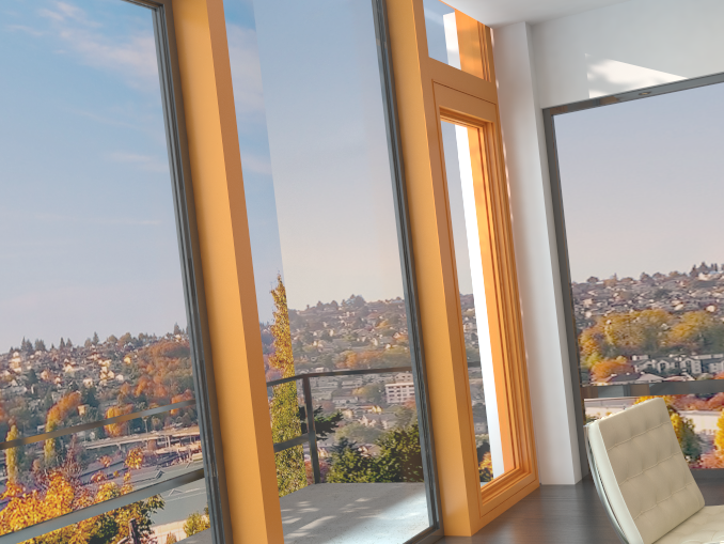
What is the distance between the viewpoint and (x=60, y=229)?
3149mm

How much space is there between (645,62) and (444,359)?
2456 millimetres

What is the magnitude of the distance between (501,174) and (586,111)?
2.40ft

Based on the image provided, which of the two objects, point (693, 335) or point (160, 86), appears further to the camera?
point (693, 335)

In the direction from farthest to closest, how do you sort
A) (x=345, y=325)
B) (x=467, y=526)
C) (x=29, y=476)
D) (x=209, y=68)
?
(x=467, y=526) → (x=345, y=325) → (x=209, y=68) → (x=29, y=476)

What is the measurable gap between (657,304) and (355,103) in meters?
2.58

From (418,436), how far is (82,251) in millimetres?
2636

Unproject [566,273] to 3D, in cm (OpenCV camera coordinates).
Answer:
(141, 1, 654)

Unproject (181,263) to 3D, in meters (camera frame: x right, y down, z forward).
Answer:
(-0.70, -0.03, 3.67)

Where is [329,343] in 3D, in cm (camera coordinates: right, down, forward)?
(-16, 35, 458)

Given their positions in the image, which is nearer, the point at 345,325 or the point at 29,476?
the point at 29,476

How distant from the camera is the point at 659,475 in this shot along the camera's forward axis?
12.7ft

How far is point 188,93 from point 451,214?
2461 millimetres

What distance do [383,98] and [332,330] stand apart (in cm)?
151

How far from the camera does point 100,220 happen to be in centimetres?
332

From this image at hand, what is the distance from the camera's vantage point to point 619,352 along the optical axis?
6415 millimetres

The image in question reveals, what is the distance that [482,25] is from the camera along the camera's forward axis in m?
6.45

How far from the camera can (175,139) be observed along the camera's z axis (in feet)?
12.2

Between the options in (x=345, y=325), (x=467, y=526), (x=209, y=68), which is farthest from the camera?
(x=467, y=526)

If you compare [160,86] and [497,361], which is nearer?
[160,86]

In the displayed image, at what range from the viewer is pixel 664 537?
369 cm

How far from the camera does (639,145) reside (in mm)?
6323

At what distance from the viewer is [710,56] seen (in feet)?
19.8
